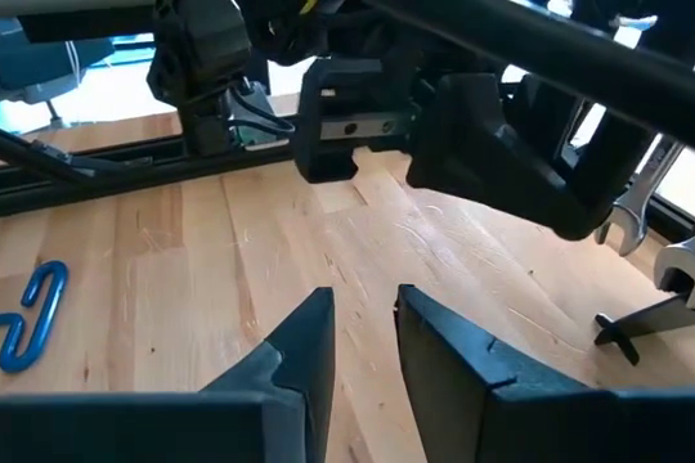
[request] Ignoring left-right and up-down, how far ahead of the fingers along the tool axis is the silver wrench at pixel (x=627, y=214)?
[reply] Still 113 mm.
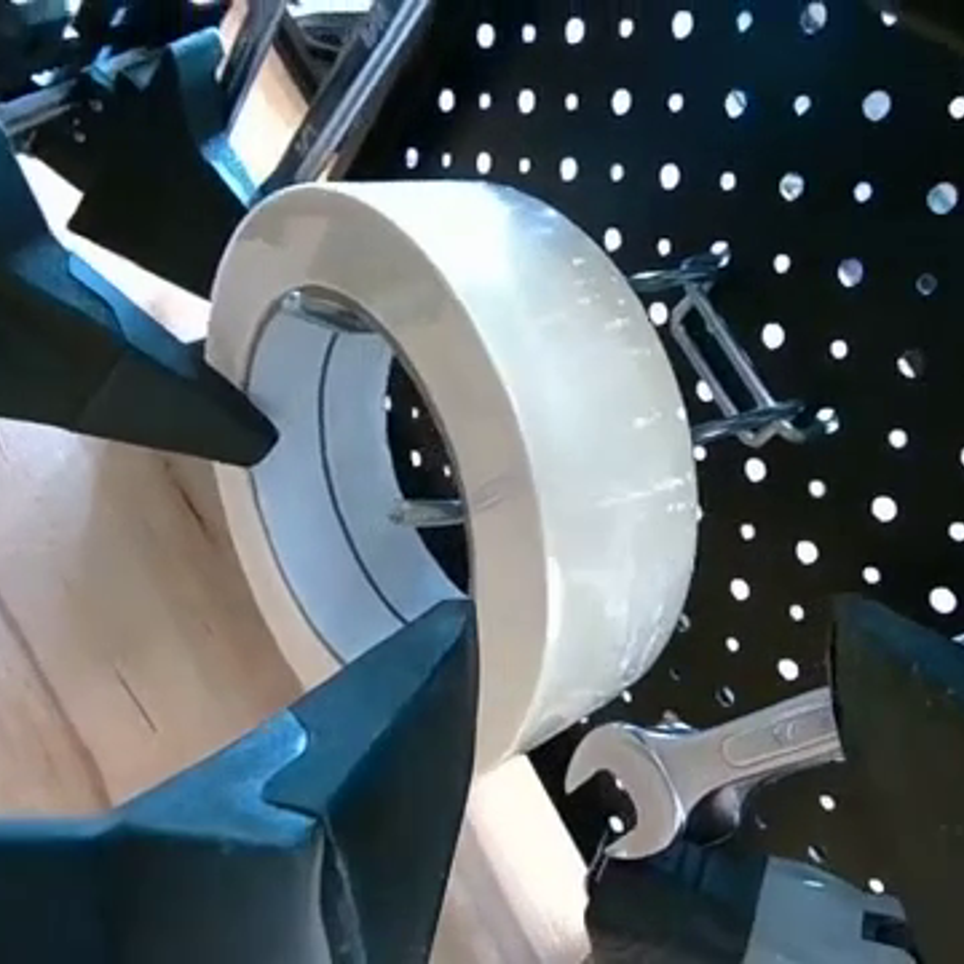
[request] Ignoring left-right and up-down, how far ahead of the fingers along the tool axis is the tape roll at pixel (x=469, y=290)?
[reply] Still 31 mm.
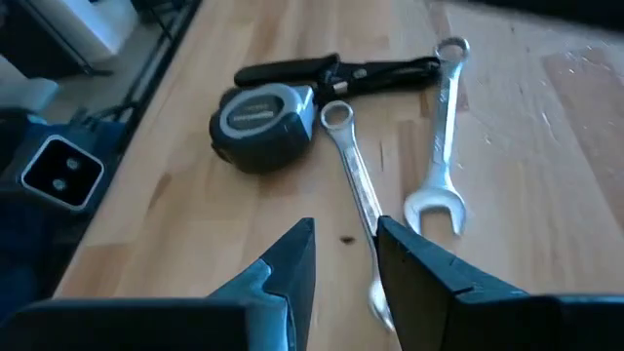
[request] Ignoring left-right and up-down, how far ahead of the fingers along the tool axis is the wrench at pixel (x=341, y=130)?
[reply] Still 107 mm.
